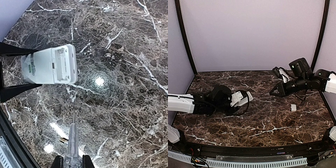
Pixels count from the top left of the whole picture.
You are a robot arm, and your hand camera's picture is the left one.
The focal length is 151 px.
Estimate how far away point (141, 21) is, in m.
0.335
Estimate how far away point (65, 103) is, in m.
0.371
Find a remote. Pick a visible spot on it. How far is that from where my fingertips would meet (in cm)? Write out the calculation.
Where the fingertips would meet: pixel (72, 161), depth ≈ 9.4 cm
Remote: pixel (51, 65), depth ≈ 22.2 cm
Forward = object depth - fingertip depth = 22.2 - 9.4 = 12.8 cm
Right of the fingertips ≈ -3.2 cm
Down from the fingertips ≈ -8.2 cm
Total distance = √(forward² + right² + down²) = √(12.8² + (-3.2)² + (-8.2)²) = 15.5 cm
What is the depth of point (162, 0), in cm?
32.1
